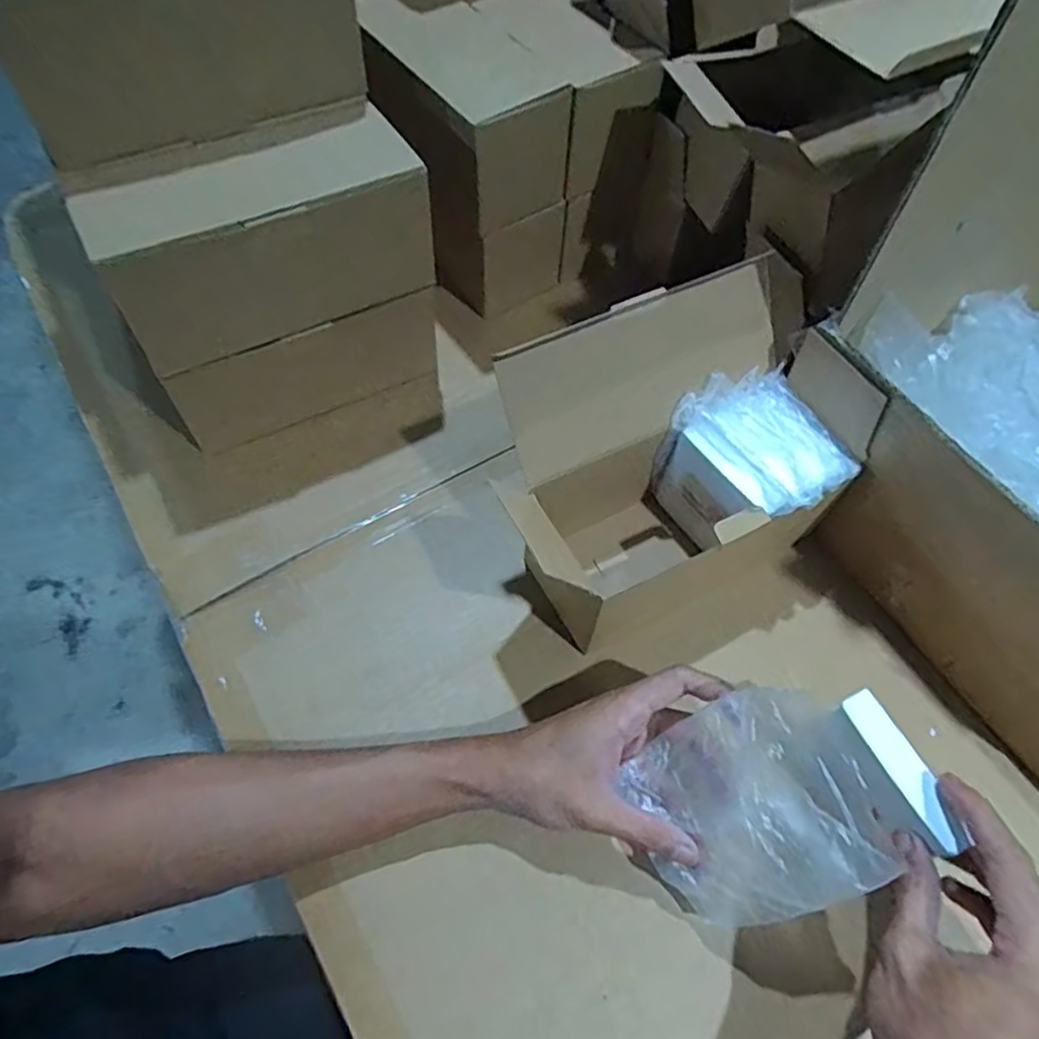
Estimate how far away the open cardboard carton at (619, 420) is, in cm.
45.1
